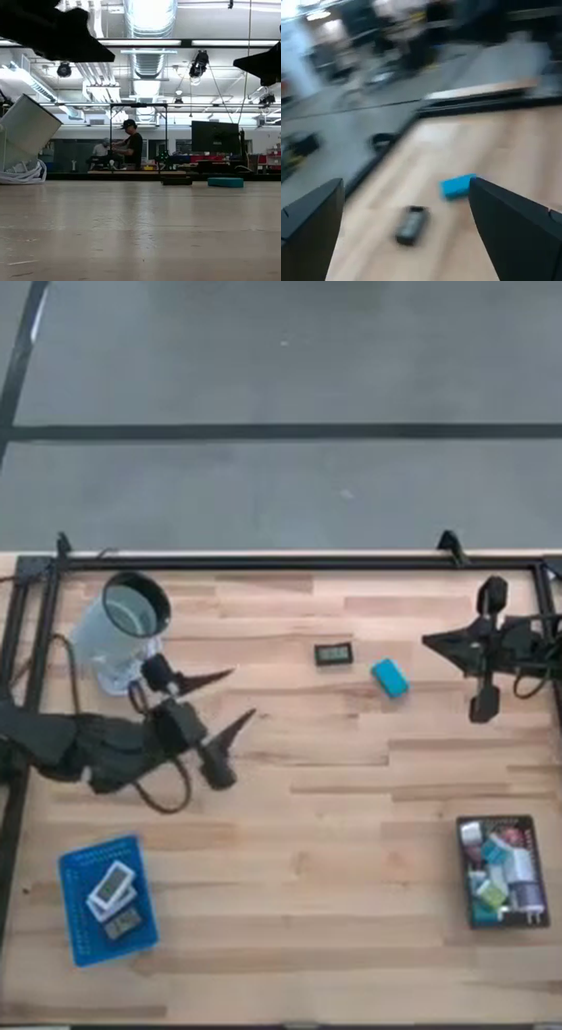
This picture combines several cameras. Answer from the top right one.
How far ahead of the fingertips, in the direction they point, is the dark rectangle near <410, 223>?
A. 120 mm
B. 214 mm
B
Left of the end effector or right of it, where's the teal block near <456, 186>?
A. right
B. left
A
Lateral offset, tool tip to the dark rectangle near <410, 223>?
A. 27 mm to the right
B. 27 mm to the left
A
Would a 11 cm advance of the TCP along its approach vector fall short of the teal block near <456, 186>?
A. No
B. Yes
B
